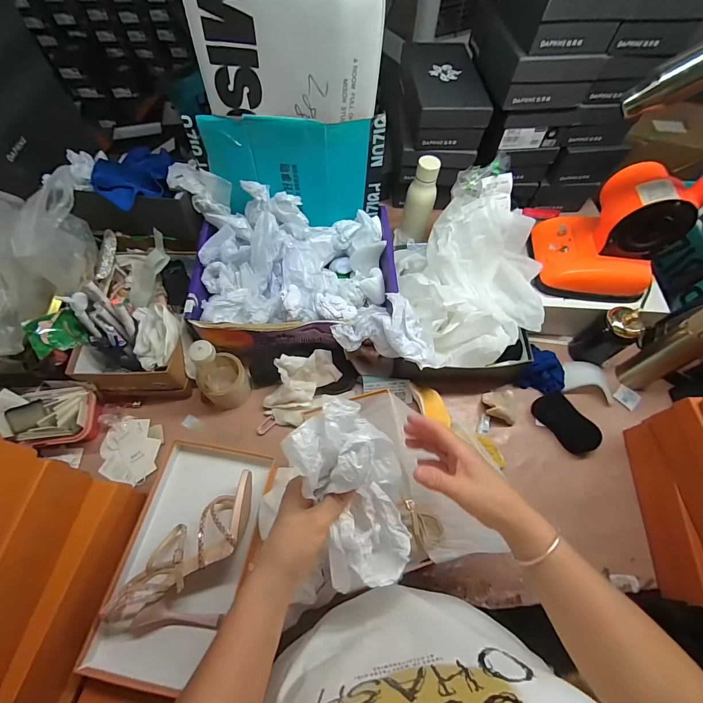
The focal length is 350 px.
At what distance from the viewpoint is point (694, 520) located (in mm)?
544

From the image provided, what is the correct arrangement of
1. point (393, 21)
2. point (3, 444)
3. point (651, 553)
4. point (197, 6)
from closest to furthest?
1. point (3, 444)
2. point (197, 6)
3. point (651, 553)
4. point (393, 21)

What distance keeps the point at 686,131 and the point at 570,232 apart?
106.0 centimetres

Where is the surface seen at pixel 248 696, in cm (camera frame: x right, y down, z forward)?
(-8.7, 29.2, 29.8)

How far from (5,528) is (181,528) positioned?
19.7cm

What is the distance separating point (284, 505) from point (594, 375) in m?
0.703

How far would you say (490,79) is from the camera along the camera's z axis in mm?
789

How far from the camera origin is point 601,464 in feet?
2.244

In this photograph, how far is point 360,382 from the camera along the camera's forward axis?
0.739 m

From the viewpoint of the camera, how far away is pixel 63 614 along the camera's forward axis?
0.431m

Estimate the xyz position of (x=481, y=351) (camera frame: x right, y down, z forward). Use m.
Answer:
(0.249, -0.001, 0.676)

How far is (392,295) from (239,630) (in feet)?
1.620

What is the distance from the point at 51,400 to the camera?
2.092 feet

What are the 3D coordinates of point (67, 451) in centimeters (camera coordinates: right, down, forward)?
(-53.8, 19.0, 66.9)

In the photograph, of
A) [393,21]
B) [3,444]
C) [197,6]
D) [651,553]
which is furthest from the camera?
[393,21]

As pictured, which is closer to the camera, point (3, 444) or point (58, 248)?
point (3, 444)

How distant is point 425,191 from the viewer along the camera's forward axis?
0.792 metres

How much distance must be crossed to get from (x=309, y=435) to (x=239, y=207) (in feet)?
1.959

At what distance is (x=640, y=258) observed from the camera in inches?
27.81

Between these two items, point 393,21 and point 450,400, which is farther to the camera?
point 393,21

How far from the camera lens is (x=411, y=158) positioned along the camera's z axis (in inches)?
32.99

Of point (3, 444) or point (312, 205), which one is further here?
point (312, 205)

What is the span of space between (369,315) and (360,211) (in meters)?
0.276
